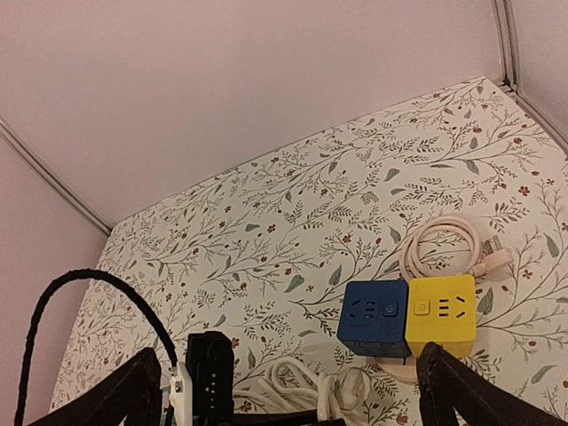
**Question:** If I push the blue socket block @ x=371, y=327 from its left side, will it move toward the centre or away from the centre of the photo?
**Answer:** away from the centre

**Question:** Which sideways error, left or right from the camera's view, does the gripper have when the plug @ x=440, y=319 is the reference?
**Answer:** left

